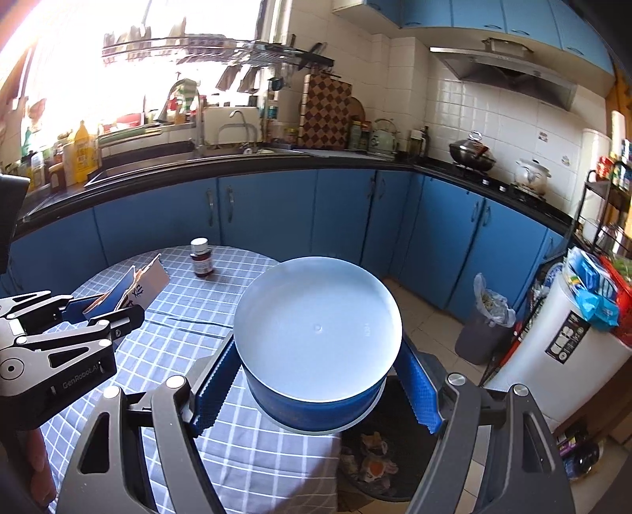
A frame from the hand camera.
distance from camera to point (292, 197) (metres) ... 0.834
estimated 3D distance, point (324, 364) to point (253, 89) (metres) ... 1.329
point (386, 272) distance from lens (metres) ... 1.576
point (324, 364) or point (299, 475) in front ... point (324, 364)
distance camera to point (324, 249) (metres) ... 1.074
